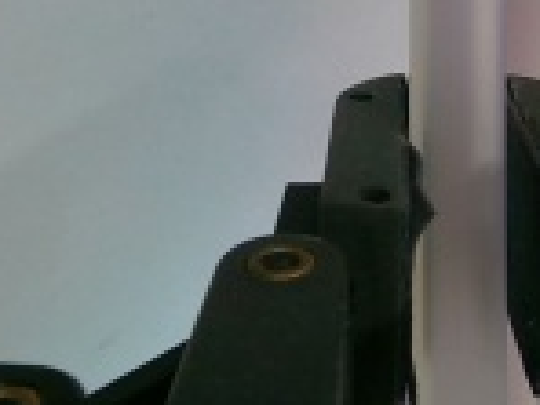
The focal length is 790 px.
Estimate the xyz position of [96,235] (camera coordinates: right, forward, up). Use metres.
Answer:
(-0.040, 0.197, -0.007)

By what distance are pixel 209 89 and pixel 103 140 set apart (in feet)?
0.113

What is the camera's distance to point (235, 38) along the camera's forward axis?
0.234m

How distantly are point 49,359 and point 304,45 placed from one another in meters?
0.118

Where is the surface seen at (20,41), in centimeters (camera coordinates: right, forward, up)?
(-6.1, 20.6, 4.0)

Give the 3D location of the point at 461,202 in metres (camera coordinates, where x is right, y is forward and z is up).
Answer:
(0.023, 0.094, 0.000)

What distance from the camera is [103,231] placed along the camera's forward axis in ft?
0.647

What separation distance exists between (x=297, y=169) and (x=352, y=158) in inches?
5.26

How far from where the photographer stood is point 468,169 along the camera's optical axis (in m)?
0.094

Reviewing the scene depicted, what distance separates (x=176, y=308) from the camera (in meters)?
0.198

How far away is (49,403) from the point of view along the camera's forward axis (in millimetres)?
66

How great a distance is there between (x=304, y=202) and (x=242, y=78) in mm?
140

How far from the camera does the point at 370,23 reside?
0.260 metres

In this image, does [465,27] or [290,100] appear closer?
[465,27]

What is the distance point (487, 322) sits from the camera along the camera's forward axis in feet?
0.307

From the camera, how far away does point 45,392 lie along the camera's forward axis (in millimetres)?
67

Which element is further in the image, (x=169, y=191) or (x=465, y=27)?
(x=169, y=191)

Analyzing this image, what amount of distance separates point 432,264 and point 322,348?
3.4 centimetres

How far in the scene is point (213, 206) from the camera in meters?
0.211

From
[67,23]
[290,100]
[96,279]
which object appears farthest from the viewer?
[290,100]

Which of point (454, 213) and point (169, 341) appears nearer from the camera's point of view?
point (454, 213)

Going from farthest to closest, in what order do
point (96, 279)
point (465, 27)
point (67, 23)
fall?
point (67, 23), point (96, 279), point (465, 27)
